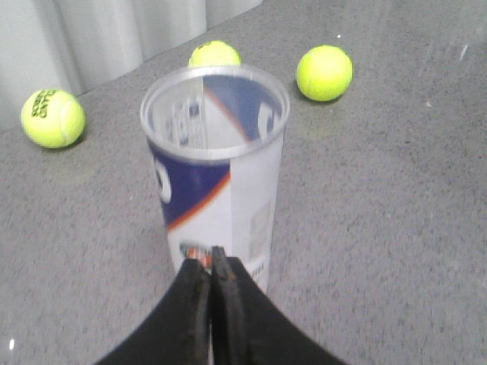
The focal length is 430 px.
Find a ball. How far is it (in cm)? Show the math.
Position in the image: (52, 113)
Edges: (53, 89), (53, 147)
Apparent span = 147 − 89 = 58 px
Physical span ≈ 6.9 cm
Depth = focal length × physical span / apparent span = 430 × 6.9 / 58 = 51.2 cm
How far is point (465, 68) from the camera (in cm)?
57.1
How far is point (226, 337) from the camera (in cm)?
9.0
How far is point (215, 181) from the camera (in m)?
0.21
